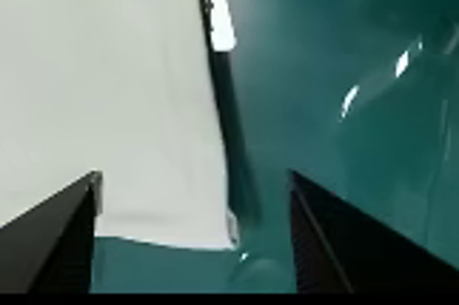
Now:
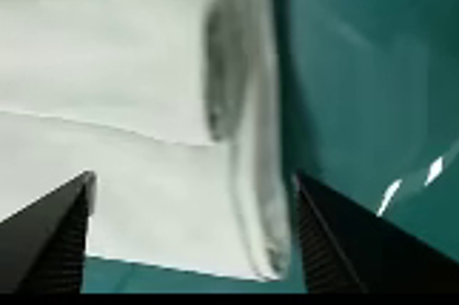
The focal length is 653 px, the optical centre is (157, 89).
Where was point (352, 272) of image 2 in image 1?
on the gripper
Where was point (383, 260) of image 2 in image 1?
on the gripper
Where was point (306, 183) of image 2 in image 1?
on the gripper
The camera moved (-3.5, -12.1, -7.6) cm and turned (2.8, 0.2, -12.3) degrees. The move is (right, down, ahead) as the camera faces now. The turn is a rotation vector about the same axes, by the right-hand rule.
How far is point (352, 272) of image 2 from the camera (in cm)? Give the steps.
Match in image 1: it moves with the camera, so can't triangulate
Depth by eye ≈ 14.2 cm
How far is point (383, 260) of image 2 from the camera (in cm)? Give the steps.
Match in image 1: it moves with the camera, so can't triangulate
Depth by eye ≈ 13.6 cm
